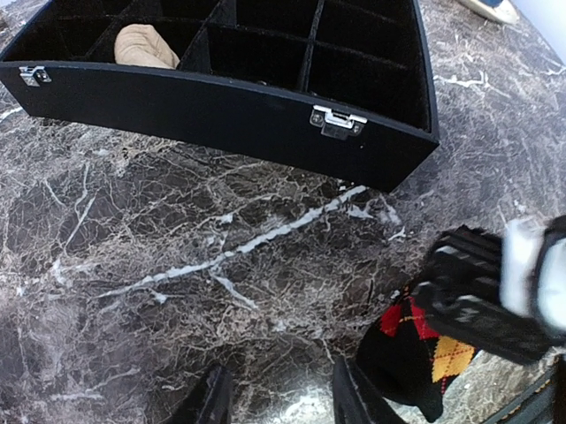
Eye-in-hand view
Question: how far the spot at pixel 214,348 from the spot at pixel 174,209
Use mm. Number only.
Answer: 100

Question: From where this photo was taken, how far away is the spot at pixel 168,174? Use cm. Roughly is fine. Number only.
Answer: 22

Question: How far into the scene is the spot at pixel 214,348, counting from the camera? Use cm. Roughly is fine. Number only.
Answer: 18

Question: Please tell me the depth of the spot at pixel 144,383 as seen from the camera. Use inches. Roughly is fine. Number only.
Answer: 7

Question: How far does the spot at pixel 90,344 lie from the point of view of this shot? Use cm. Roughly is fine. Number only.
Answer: 17

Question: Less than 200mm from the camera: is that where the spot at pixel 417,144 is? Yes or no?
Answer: yes

